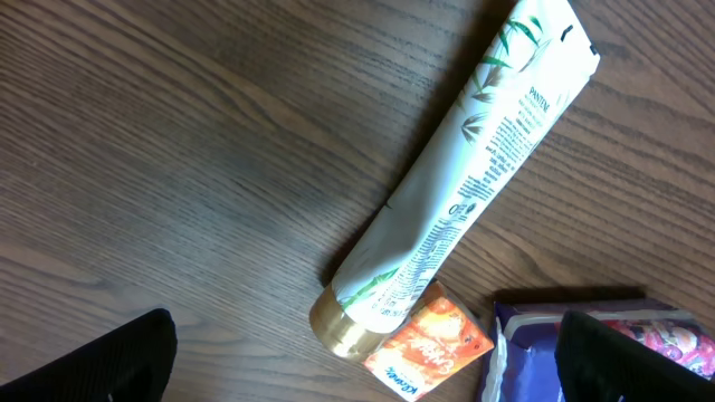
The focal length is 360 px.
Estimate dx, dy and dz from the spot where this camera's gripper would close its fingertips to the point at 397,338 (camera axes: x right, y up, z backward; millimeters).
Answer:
(26, -55, -139)

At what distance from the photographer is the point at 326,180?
216 mm

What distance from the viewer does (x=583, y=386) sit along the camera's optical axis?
0.08m

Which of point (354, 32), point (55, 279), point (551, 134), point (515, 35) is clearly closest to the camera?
point (515, 35)

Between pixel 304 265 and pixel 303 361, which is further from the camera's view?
pixel 303 361

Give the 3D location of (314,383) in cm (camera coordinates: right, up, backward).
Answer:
(-3.5, -14.1, -28.0)

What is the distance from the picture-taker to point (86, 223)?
0.724 feet

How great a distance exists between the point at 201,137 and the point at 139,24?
0.06 metres

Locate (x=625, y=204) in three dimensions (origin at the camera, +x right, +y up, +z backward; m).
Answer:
(0.171, -0.002, -0.231)

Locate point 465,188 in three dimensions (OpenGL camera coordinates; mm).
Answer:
(50, 7, -170)

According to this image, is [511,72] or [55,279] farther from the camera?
[55,279]

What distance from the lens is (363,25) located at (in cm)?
18.5

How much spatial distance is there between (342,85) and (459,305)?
155 mm

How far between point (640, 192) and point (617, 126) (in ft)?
0.16

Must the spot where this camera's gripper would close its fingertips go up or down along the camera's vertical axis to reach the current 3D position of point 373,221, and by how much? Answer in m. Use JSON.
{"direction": "up", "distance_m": 0.022}

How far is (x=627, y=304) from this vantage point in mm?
243

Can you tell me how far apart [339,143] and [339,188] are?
27 mm

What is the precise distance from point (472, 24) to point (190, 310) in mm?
250

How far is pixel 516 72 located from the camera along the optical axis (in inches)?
6.20

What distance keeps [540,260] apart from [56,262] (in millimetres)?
317

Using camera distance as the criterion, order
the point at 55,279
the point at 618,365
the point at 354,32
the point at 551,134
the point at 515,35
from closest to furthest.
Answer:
the point at 618,365 < the point at 515,35 < the point at 354,32 < the point at 551,134 < the point at 55,279

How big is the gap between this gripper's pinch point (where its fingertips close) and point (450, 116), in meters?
0.12

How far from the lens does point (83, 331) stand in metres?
0.25

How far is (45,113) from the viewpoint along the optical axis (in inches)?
7.67

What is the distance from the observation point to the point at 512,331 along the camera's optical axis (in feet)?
0.74

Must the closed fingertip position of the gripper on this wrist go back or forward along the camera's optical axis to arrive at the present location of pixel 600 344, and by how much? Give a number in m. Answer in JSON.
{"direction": "back", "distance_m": 0.021}

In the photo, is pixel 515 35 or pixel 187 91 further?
pixel 187 91
